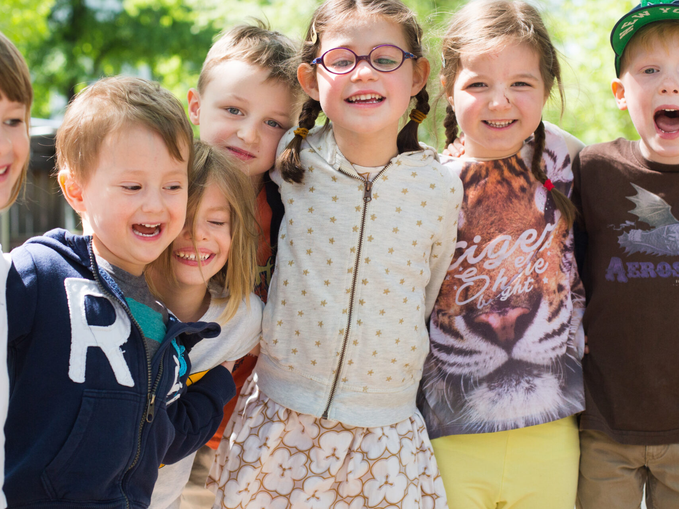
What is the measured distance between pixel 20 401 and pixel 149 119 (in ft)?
2.56

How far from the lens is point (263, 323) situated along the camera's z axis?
2366 millimetres

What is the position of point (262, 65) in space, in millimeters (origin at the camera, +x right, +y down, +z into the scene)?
(-269, -658, 2618)

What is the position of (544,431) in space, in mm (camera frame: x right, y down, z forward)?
(655, 564, 2425)

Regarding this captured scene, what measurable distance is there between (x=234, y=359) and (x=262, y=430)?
0.75 feet

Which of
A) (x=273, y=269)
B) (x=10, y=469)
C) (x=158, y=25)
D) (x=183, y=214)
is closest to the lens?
(x=10, y=469)

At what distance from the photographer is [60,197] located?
51.9ft

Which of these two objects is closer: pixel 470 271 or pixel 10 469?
pixel 10 469

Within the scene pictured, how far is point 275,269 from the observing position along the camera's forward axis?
2.39 meters

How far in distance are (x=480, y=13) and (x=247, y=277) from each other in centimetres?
115

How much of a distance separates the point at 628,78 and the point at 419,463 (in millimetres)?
1520

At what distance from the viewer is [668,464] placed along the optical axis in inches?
98.5

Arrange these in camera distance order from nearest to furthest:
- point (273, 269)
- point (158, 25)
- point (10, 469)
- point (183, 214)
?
point (10, 469)
point (183, 214)
point (273, 269)
point (158, 25)

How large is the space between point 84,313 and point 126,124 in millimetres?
512

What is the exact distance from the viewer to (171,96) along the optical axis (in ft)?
7.05

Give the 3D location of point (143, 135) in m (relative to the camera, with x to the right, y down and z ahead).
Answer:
(-0.52, -0.32, 2.01)

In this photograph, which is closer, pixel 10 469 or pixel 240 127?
pixel 10 469

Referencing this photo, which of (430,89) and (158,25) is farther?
(158,25)

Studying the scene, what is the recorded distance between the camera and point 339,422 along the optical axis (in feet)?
7.36

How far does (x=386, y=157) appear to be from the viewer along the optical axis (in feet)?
7.77

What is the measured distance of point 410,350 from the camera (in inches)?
90.2

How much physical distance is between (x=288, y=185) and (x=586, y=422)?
4.11 feet

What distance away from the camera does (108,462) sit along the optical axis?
5.87 ft
